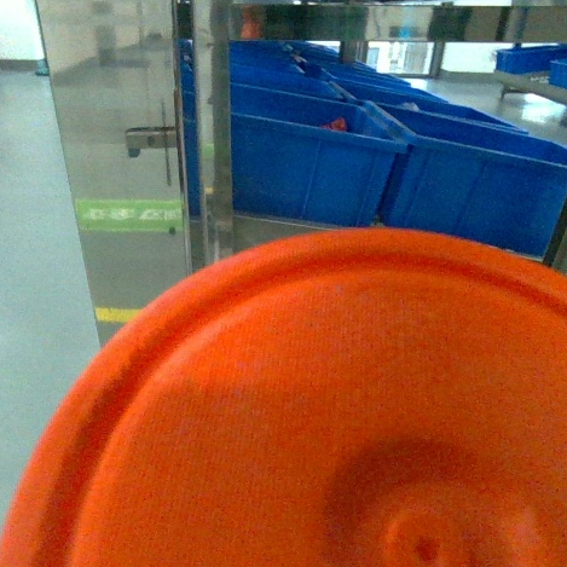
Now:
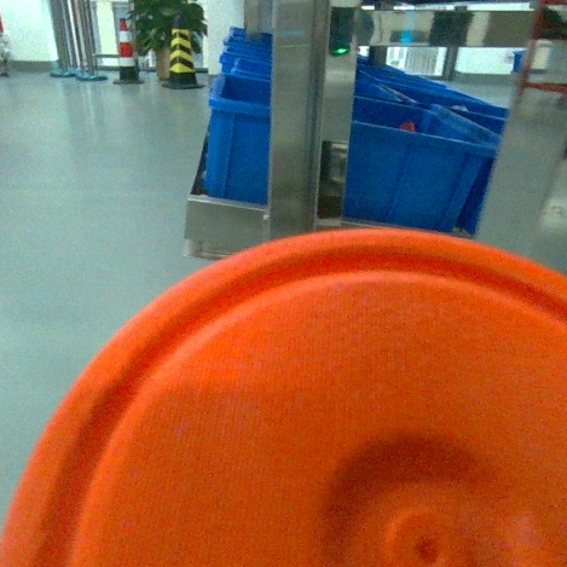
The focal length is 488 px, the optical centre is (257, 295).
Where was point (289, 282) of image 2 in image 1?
moved
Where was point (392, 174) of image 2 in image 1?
[303, 171]
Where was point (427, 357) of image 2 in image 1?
moved
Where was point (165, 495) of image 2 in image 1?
moved
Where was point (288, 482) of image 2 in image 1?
moved
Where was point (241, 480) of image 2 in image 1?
moved
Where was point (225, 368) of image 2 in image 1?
moved
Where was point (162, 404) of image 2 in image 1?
moved
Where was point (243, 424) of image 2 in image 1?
moved
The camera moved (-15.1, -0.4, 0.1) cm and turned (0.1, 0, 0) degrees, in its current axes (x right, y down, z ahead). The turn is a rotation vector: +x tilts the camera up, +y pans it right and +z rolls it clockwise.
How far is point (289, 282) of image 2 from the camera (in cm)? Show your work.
In image 1: it moved, so can't triangulate
Estimated depth ≈ 9.3 cm
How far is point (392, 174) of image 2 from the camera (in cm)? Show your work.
In image 1: (303, 171)
Lens distortion: small
Corrected for the turn = (303, 171) rotated by (-0.1, 0, 0) degrees = (303, 172)
Disparity in x = 303 - 392 = -89 px
Pixels from centre = 303 - 257 = 46 px
Depth = (focal length * move right - pixels from centre * move ahead) / disparity = (488 * (-15.1) - 46 * 0.1) / (-89) = (-7368.8 - 4.6) / (-89) = -7373.4 / (-89) = 82.8 cm
